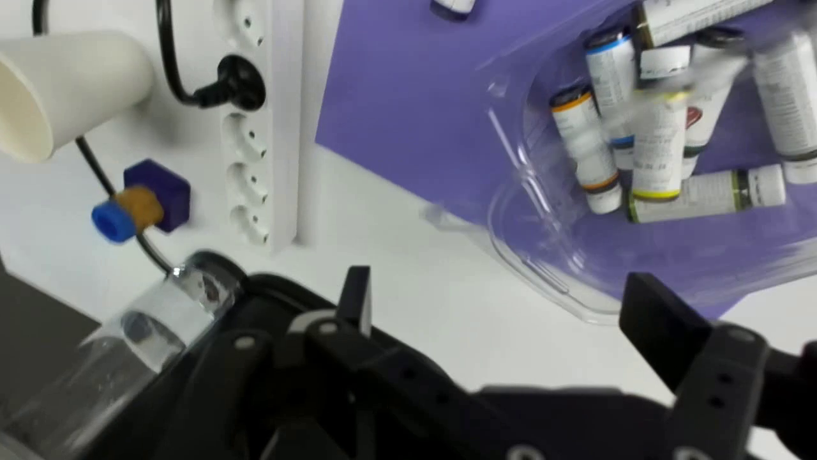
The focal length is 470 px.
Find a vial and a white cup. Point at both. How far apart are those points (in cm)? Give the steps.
Vial: at (571, 103), depth ≈ 27.6 cm
White cup: at (74, 75), depth ≈ 34.4 cm
Offset across the image ≈ 34.4 cm
Depth offset = 34.4 - 27.6 = 6.8 cm
Distance = √(offset across the image² + depth offset²) = √(34.4² + 6.8²) = 35.1 cm
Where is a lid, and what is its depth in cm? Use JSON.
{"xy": [767, 184], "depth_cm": 25.4}
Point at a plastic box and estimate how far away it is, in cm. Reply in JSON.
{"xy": [722, 256], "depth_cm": 31.6}
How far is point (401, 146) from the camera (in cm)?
36.1
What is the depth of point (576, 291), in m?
0.375
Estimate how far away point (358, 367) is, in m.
0.095
